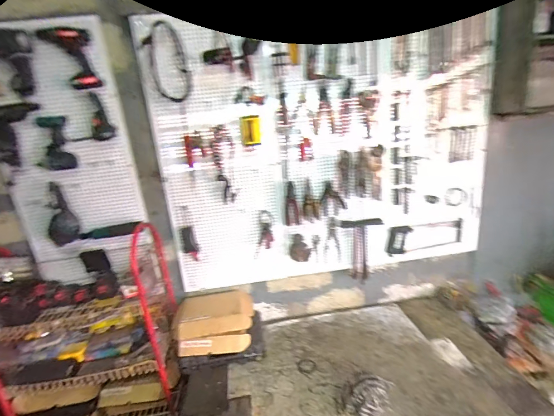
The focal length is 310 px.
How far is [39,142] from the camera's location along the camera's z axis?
1181 mm

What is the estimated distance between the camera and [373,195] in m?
1.491

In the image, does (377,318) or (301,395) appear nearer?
(301,395)

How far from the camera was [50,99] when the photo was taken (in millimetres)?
1124

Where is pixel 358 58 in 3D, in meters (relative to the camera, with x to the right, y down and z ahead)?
(0.343, -0.633, 1.315)

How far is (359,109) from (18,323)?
5.426 ft

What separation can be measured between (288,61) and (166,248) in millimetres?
1026

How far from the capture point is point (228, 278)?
5.057 ft

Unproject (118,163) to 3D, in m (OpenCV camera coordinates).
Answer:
(-0.701, -0.196, 1.373)

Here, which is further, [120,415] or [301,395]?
[120,415]

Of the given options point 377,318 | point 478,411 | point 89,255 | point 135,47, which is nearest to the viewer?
point 478,411

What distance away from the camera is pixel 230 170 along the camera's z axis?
1369 millimetres

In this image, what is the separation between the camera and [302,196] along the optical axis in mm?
1455

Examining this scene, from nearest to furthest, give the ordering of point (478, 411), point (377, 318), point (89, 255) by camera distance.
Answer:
point (478, 411)
point (89, 255)
point (377, 318)

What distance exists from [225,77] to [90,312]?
1.135 meters

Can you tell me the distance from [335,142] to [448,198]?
663mm

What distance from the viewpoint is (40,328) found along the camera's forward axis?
4.131ft

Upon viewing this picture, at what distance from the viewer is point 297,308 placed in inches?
66.76

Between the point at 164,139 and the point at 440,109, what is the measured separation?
1.217 meters

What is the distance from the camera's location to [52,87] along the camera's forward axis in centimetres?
111.7

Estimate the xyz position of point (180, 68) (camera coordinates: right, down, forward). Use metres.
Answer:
(-0.380, -0.546, 1.220)

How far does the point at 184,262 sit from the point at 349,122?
1009mm
